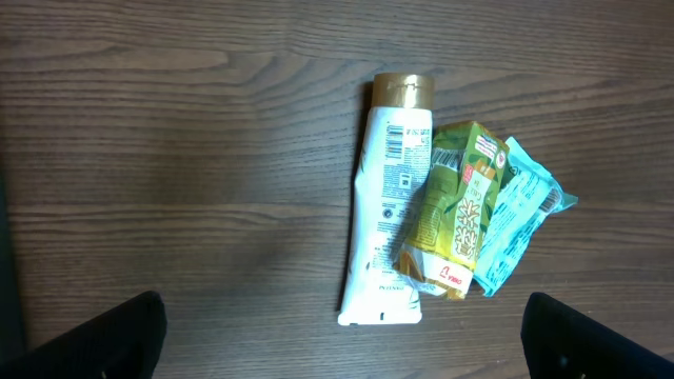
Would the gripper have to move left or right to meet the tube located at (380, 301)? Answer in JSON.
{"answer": "right"}
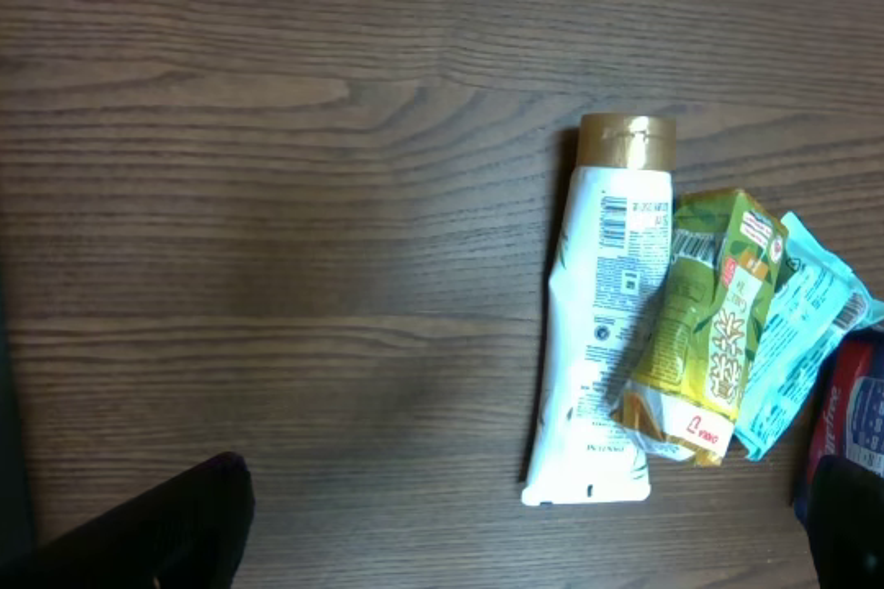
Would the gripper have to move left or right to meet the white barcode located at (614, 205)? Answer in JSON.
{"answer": "right"}
